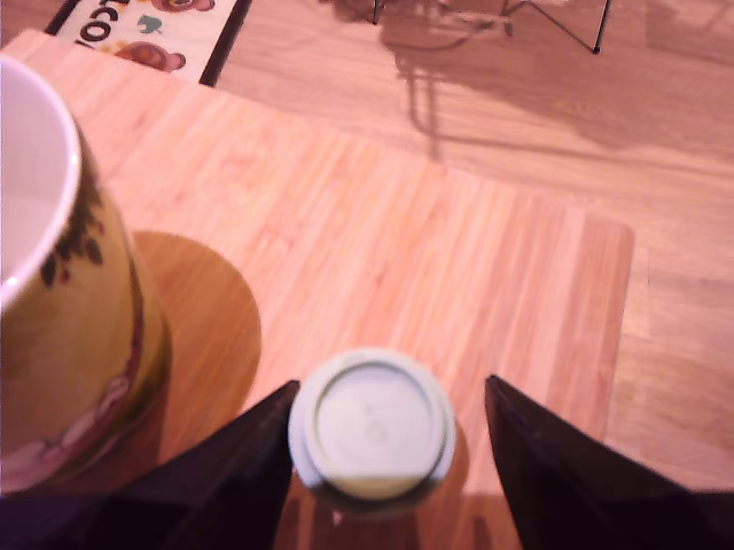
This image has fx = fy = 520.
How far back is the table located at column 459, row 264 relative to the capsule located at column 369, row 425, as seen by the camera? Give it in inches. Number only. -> 3.0
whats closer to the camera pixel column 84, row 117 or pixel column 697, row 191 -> pixel column 84, row 117
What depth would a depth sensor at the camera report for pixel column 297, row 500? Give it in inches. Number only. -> 5.5
